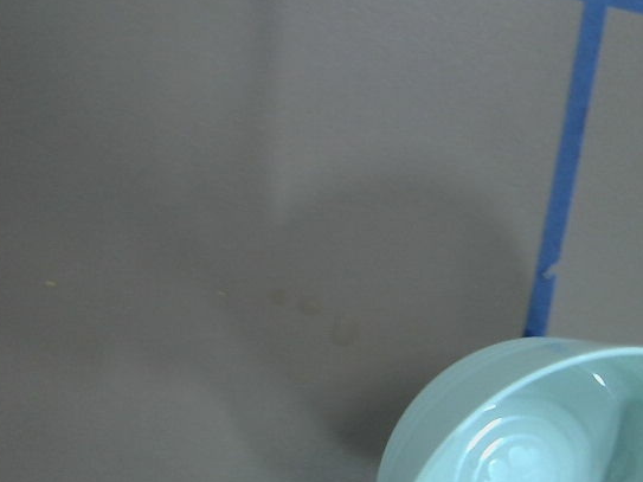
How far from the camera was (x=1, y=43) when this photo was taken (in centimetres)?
16.0

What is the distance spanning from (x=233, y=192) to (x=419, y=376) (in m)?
0.097

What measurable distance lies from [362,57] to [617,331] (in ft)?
0.493

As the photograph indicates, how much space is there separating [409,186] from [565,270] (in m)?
0.073

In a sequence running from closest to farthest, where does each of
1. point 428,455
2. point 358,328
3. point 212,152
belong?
point 428,455
point 212,152
point 358,328

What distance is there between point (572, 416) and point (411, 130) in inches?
4.53

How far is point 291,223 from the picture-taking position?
185 mm

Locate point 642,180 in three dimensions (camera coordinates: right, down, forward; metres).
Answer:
(0.125, -0.024, 0.210)

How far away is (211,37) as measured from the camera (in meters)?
0.171

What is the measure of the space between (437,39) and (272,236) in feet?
0.283

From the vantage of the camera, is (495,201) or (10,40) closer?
(10,40)

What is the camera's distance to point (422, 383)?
0.206m

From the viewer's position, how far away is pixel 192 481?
0.194 m

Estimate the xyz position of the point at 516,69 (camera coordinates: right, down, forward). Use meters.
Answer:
(0.069, -0.060, 0.192)

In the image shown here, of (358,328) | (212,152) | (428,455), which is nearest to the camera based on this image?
(428,455)

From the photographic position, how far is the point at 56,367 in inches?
7.02

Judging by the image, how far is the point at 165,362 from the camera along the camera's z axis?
7.29 inches

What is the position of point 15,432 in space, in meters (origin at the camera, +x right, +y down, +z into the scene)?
(-0.098, 0.062, 0.179)

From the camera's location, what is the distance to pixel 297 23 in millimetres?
175

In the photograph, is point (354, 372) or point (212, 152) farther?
point (354, 372)

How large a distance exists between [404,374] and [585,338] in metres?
0.078

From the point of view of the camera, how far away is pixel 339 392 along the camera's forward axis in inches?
7.86
